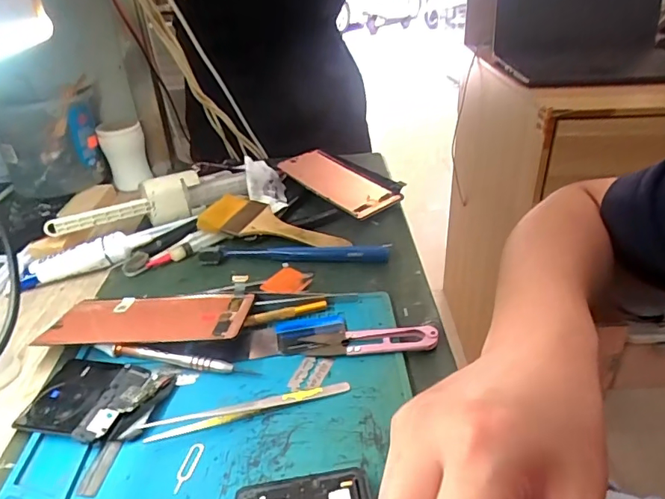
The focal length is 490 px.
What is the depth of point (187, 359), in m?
0.36
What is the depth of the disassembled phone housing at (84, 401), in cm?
33.7
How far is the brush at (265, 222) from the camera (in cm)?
51.3
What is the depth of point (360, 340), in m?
0.36
